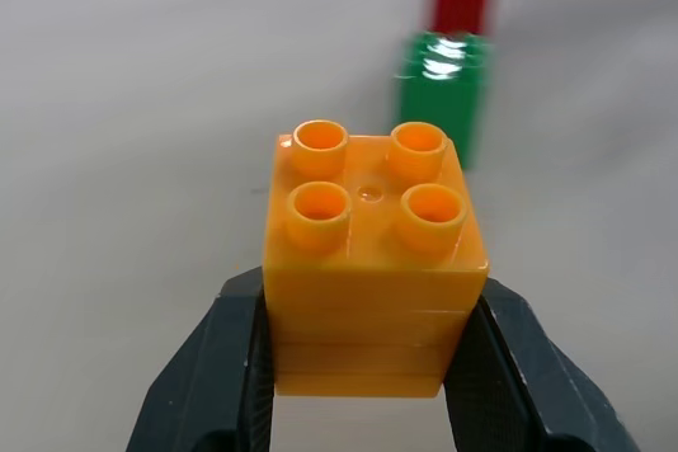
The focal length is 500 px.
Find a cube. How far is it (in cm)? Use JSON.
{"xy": [370, 262], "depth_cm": 7.4}
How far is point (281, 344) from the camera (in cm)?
8.5
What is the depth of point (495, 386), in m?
0.068
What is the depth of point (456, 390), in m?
0.084
